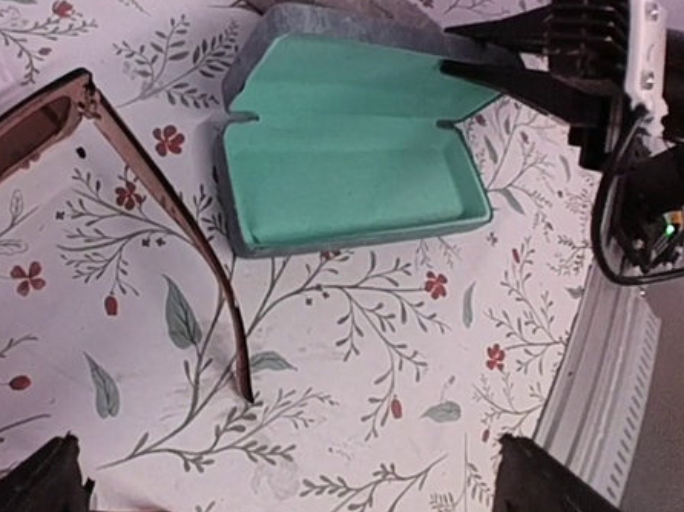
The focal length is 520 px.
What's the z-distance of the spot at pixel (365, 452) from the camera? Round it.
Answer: It's roughly 24 cm from the lens.
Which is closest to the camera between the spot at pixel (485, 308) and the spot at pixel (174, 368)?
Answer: It looks like the spot at pixel (174, 368) is nearer.
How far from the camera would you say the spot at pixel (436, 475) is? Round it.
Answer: 26 cm or so.
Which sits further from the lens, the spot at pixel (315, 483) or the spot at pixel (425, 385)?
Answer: The spot at pixel (425, 385) lies farther out.
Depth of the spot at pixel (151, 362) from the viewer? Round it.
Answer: I'd estimate 20 cm.
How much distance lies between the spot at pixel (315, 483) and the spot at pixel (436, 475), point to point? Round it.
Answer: I get 7 cm.
